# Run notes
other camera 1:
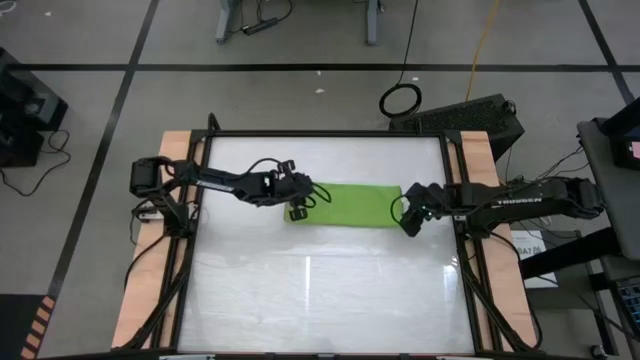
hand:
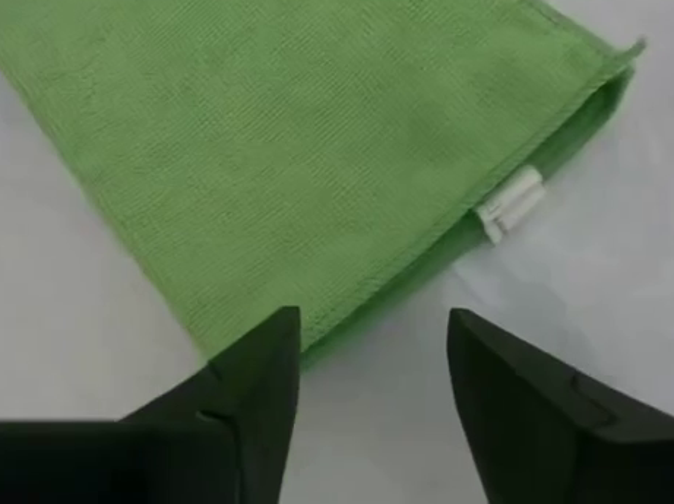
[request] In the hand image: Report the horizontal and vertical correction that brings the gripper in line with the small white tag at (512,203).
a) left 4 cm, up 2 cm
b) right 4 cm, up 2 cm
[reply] b
